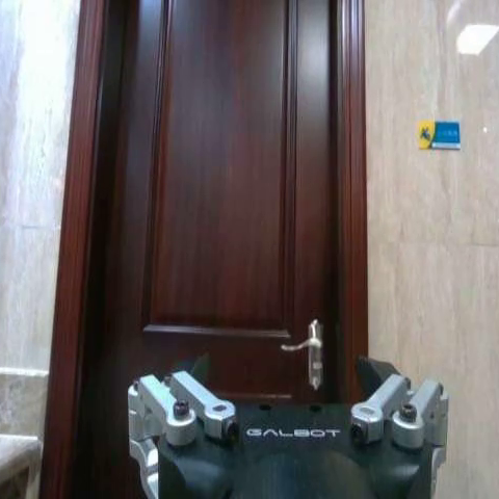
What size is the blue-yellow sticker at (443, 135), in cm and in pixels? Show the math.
Real size ≈ 12.0 cm
Edge pixels: (419, 135), (460, 135)
Size in pixels = 460 - 419 = 41 px
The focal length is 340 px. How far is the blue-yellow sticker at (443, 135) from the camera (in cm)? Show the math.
Distance from the camera = focal length × real size / size in pixels = 340 × 12.0 / 41 = 99.5 cm
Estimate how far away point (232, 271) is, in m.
0.976
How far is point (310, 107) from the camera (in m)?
1.024
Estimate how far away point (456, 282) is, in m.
0.920
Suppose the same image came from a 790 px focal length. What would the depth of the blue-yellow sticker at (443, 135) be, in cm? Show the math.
Distance from the camera = focal length × real size / size in pixels = 790 × 12.0 / 41 = 231.2 cm
